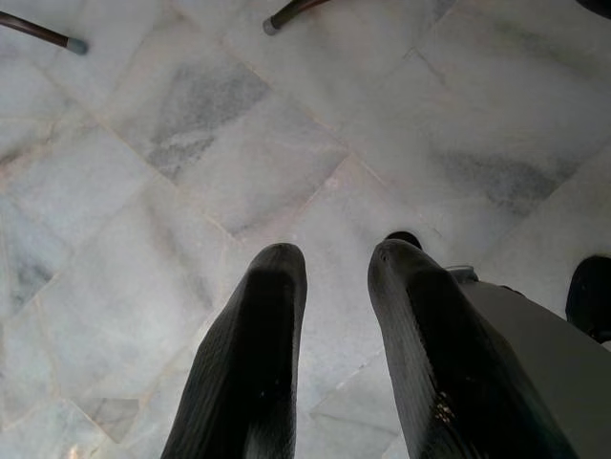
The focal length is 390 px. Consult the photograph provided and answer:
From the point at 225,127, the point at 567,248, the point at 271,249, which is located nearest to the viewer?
the point at 271,249

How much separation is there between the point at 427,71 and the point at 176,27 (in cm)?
46.5

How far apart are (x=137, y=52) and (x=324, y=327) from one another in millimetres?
621

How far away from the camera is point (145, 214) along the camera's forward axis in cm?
73.3

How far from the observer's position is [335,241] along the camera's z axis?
667 millimetres

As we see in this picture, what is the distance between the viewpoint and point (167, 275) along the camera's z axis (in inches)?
28.60

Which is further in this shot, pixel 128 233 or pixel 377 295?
pixel 128 233

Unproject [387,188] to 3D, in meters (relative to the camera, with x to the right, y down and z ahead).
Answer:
(0.134, -0.066, 0.652)

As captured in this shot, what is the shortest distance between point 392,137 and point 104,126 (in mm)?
547

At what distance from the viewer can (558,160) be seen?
1.991 feet

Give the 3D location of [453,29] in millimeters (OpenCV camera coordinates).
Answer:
(242, -327, 633)

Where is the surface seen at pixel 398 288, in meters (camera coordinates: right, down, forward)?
(0.018, 0.012, 0.075)

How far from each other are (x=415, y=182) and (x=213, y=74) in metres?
0.41

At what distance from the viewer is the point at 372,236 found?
2.152 feet

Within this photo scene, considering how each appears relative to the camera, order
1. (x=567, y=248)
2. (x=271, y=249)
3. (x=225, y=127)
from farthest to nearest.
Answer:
(x=225, y=127) → (x=567, y=248) → (x=271, y=249)

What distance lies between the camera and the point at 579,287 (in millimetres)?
599

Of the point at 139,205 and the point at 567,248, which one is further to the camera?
the point at 139,205

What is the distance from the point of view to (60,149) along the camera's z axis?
30.24 inches

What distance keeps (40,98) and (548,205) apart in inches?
37.87

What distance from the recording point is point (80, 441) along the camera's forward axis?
2.522ft

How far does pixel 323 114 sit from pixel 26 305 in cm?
70.5

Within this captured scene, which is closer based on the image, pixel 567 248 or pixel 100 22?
pixel 567 248

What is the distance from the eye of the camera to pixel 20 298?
2.581 ft
